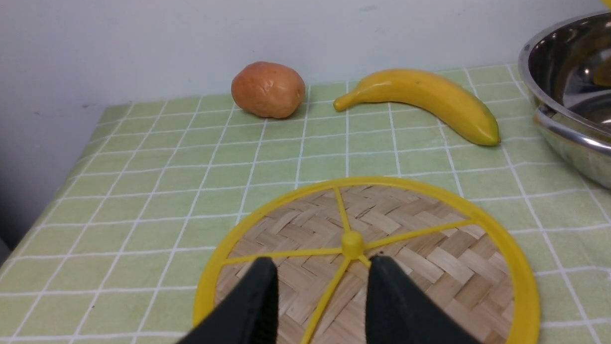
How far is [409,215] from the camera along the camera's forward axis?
32.2 cm

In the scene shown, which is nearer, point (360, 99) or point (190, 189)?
point (190, 189)

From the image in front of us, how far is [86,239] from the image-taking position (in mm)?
368

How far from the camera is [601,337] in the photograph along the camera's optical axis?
240mm

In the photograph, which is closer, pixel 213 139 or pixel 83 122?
pixel 213 139

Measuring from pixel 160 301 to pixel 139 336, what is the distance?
26 millimetres

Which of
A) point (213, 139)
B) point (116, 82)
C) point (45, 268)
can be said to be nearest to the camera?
point (45, 268)

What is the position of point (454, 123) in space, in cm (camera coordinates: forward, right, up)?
(41.6, 13.8, 4.5)

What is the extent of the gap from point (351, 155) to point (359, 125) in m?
0.053

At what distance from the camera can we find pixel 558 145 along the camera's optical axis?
332 mm

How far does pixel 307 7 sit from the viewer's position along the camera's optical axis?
492mm

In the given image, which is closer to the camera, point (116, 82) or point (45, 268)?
point (45, 268)

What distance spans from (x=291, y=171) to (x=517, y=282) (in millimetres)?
209

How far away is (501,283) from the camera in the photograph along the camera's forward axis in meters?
0.265

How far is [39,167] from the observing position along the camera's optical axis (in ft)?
2.104

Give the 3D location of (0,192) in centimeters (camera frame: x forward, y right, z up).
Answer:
(67.0, -44.9, -3.0)

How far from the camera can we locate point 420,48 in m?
0.517

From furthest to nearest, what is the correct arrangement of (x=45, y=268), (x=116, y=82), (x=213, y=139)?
(x=116, y=82) → (x=213, y=139) → (x=45, y=268)

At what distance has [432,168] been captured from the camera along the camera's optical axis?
0.384 metres

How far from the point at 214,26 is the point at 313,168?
22.0 centimetres

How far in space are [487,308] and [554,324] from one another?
39 mm

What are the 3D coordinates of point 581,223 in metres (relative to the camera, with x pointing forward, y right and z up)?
(0.311, 0.192, -0.036)

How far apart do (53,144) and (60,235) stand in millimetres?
292
